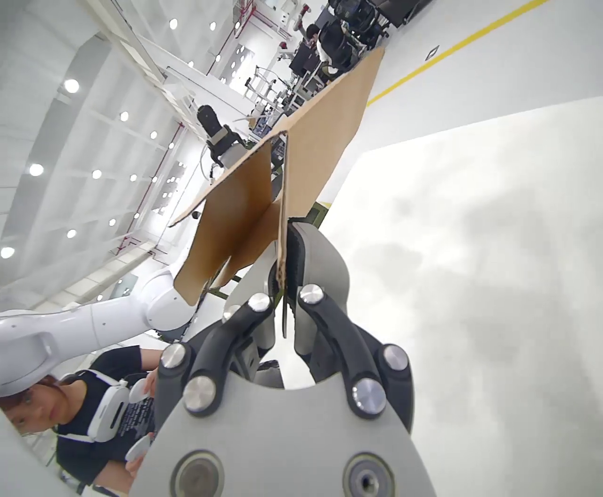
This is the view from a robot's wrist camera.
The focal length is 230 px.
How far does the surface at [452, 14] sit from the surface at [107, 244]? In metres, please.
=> 7.64 metres
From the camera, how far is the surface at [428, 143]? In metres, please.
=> 0.40 metres
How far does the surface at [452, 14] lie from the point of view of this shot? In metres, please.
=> 1.85 metres
